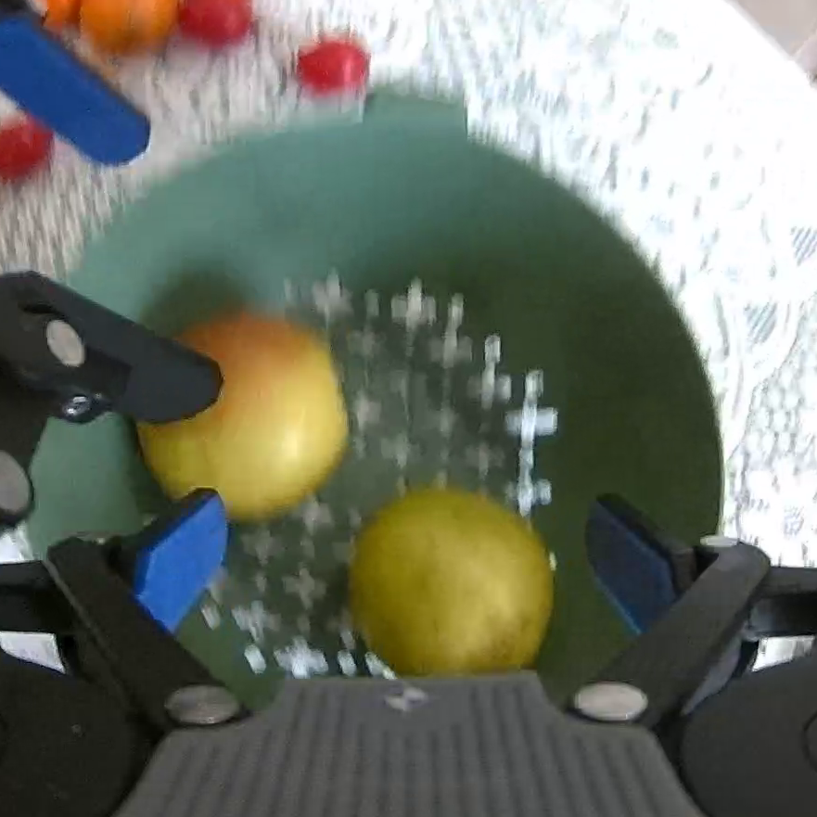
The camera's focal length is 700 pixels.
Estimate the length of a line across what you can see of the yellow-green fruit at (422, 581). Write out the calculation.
Real span: about 6.0 cm
Endpoints: (350, 581), (552, 581)
Span in the image = 552 - 350 = 202 px
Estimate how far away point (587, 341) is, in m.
0.226
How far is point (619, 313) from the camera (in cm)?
21.5
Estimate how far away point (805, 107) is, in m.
0.381
